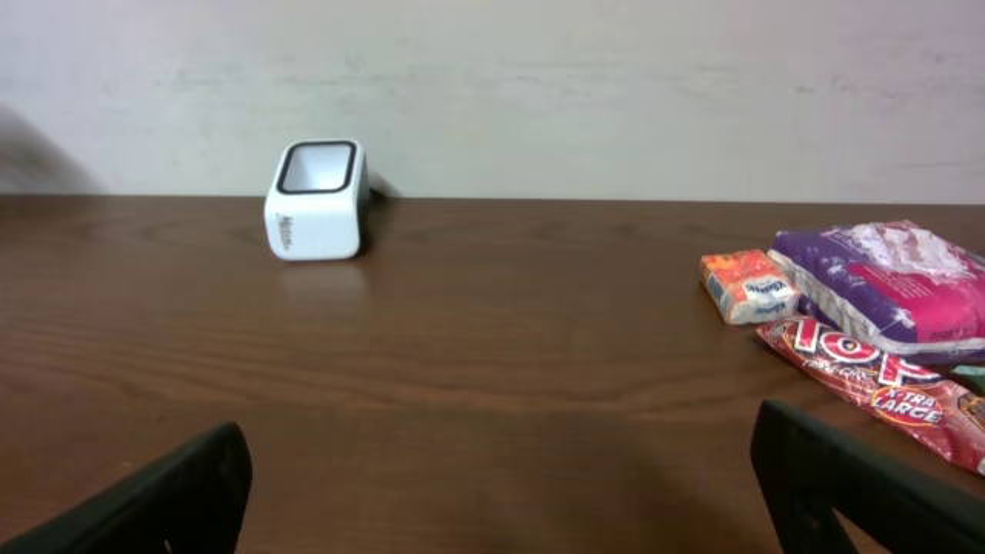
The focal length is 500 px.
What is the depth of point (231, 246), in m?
0.523
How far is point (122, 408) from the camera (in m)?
0.330
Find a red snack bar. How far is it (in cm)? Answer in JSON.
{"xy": [921, 402], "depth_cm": 29.7}
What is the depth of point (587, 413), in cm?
31.8
